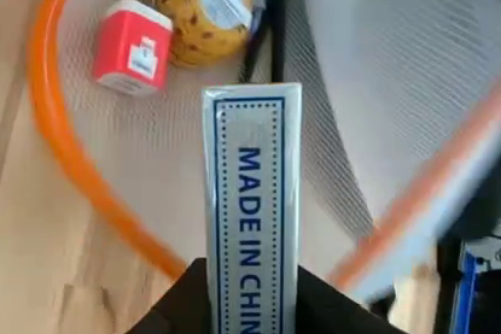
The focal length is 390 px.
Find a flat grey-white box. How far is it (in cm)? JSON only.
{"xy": [250, 215], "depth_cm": 7.8}
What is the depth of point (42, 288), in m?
0.208
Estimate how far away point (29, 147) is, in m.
0.200
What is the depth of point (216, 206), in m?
0.078
